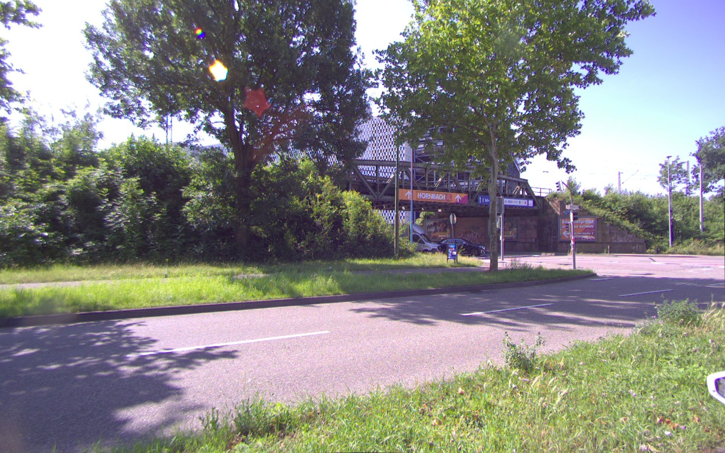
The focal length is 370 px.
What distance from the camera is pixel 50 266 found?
49.7 ft

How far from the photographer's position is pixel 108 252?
17924 mm

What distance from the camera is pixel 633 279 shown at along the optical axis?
45.8 feet

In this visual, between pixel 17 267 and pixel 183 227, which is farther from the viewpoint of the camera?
pixel 183 227

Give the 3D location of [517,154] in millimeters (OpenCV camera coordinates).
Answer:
(7564, -3547, 18496)

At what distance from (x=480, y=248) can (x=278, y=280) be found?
27473 mm

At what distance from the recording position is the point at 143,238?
63.1 ft

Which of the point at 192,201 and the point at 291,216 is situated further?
the point at 291,216

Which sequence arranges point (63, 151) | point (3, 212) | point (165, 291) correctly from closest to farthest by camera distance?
point (165, 291) → point (3, 212) → point (63, 151)

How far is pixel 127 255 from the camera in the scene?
17.8m

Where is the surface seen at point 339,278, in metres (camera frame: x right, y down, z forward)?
(-0.80, 1.44, 11.38)

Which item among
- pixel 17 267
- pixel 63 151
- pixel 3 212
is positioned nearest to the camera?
pixel 17 267

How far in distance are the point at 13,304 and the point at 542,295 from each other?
39.4 ft

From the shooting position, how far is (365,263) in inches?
741

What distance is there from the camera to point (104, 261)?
1719 cm

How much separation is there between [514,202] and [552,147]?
1039 inches

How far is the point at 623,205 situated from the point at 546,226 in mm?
8912

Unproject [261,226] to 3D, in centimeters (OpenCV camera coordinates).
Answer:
(-591, -17, 2130)

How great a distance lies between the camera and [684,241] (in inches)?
1583

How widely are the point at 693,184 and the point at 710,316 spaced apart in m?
57.4

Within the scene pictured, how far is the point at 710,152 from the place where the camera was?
57.1 meters

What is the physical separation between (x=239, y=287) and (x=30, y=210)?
15.2 metres

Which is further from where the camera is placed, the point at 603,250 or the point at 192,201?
the point at 603,250
